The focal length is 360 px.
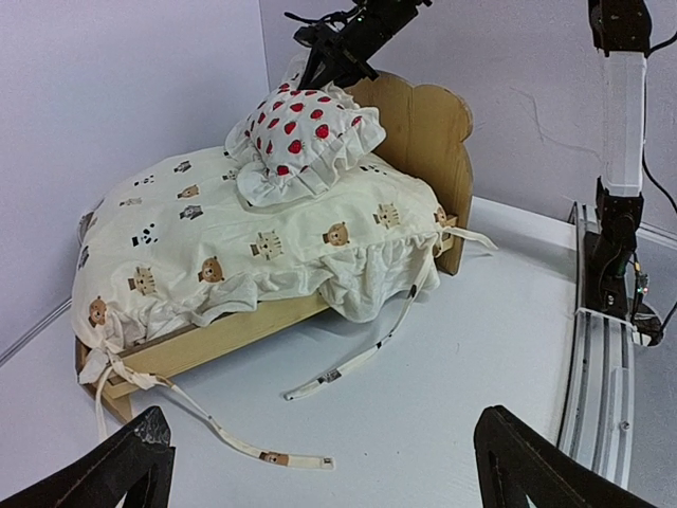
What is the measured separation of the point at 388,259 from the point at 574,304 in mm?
299

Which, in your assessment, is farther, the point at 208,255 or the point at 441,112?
the point at 441,112

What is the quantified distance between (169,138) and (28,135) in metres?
0.291

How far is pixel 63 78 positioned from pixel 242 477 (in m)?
0.614

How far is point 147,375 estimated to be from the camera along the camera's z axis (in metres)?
0.324

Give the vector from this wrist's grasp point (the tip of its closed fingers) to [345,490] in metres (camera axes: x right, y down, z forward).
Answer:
(0.016, 0.175, 0.193)

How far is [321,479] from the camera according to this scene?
0.973ft

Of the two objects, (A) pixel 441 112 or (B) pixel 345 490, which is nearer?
(B) pixel 345 490

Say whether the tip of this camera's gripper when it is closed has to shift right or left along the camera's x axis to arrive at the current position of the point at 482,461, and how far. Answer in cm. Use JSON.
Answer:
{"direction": "right", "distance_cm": 4.7}

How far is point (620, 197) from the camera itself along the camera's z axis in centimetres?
36.6

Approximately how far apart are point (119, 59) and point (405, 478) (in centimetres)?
73.2

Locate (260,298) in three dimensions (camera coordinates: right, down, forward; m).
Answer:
(-0.067, 0.051, 0.352)

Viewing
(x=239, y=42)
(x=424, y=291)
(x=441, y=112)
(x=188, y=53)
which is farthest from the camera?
(x=239, y=42)

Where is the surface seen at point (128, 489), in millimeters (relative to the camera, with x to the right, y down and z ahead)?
(-51, 61, 68)

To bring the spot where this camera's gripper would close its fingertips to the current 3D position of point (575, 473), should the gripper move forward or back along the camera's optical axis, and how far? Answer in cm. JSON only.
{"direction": "back", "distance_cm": 4.0}

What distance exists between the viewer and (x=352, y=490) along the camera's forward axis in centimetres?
28.6

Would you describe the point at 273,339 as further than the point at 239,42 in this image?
No

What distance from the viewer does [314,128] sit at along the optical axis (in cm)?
40.2

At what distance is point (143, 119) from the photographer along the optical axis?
0.586 meters

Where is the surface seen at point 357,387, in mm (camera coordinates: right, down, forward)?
(32, 155, 381)

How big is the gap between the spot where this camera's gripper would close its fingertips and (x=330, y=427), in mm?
284

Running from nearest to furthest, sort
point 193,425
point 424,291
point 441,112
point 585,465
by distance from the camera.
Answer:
point 585,465, point 193,425, point 441,112, point 424,291

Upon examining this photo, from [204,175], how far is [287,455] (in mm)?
368

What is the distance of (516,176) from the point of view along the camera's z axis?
25.28 inches

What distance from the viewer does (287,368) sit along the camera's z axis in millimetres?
407

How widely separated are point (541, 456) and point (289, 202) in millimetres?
355

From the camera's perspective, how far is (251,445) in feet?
1.077
